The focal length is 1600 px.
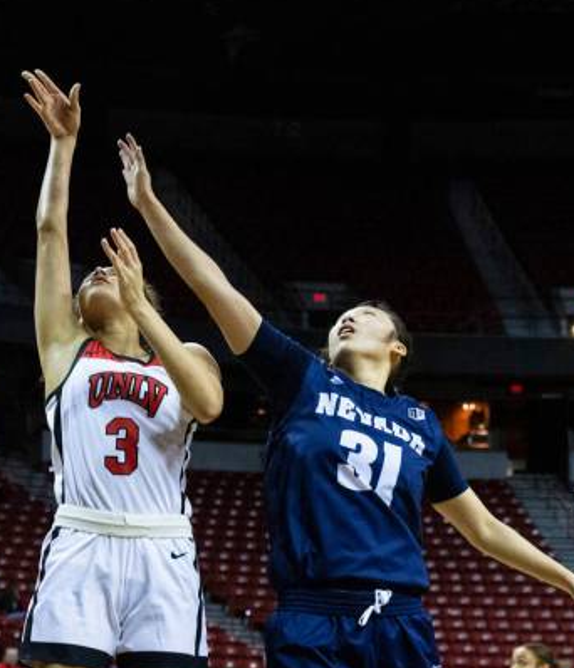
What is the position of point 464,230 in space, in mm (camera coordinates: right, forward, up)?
(3857, 34981, 2247)

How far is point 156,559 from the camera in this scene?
5.18 meters

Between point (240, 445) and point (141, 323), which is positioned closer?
point (141, 323)

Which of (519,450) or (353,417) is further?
(519,450)

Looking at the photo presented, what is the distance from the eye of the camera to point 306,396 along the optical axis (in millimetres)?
5178

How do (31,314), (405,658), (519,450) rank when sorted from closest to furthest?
(405,658), (31,314), (519,450)

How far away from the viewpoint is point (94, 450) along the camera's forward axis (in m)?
5.29

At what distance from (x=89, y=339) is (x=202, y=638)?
1.13 meters

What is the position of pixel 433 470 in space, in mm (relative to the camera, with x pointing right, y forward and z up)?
(508, 5526, -473)

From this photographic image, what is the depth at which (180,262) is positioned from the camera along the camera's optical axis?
16.4ft

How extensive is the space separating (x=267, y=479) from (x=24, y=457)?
2688 cm

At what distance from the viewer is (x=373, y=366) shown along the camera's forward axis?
216 inches

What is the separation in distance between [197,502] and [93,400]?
25091 mm

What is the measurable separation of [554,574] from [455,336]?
2658 cm

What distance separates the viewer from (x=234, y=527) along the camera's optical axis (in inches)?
1169

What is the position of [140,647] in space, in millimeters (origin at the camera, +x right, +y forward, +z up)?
(-469, 5075, -999)

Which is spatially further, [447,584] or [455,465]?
[447,584]

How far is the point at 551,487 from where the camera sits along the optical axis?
1313 inches

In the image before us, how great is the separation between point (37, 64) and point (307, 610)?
2984 centimetres

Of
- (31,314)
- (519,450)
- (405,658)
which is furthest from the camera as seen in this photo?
(519,450)

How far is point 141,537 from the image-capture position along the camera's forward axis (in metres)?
5.21

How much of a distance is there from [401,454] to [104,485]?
98 cm

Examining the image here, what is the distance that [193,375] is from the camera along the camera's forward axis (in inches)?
201
